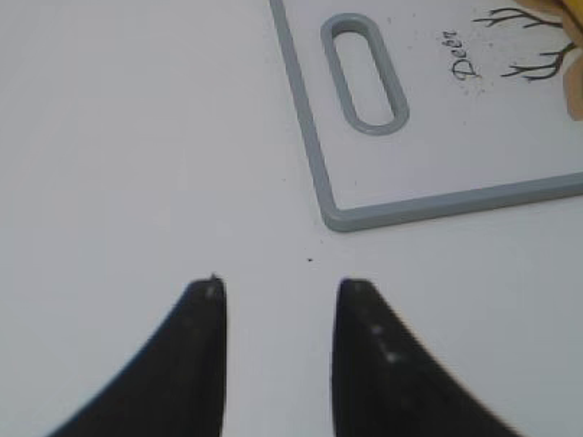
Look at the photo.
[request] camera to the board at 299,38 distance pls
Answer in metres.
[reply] 0.479 m
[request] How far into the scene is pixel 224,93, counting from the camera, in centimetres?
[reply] 46.0 cm
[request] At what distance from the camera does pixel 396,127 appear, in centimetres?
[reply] 42.7 cm
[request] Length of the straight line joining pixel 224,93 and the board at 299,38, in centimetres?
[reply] 6.8 cm
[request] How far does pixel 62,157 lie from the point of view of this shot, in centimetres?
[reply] 43.6 cm
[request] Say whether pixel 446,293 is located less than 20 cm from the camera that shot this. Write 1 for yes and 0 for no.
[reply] 0
